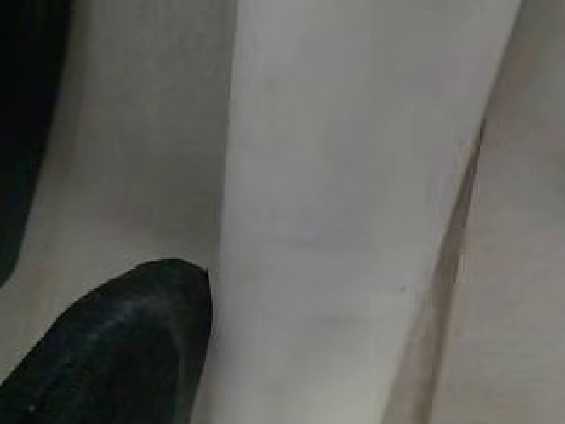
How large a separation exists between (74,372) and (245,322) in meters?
0.03

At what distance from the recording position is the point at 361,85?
75 mm

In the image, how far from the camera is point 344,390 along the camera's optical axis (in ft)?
0.36

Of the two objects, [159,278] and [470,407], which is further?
[470,407]

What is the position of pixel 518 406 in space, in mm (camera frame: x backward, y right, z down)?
(-133, 46, 38)

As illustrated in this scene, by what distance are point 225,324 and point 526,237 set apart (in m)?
0.05

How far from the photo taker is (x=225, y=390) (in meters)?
0.11

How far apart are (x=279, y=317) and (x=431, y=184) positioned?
0.092ft

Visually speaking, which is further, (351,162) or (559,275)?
(559,275)

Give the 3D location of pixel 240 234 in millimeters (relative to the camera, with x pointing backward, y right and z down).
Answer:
(-95, -5, 3)

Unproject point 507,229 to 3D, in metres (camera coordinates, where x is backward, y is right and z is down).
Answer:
(-0.107, 0.036, 0.003)

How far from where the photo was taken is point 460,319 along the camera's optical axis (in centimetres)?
12.0

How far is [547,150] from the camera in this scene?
0.10 metres

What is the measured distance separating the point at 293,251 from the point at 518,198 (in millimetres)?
38

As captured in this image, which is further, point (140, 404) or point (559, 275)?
point (559, 275)

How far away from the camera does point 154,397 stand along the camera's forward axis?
8.1 cm

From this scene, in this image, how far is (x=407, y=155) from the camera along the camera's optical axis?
8.0 centimetres

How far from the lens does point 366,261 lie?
8.9 centimetres

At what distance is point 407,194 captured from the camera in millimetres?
84

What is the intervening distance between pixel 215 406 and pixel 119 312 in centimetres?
3.6
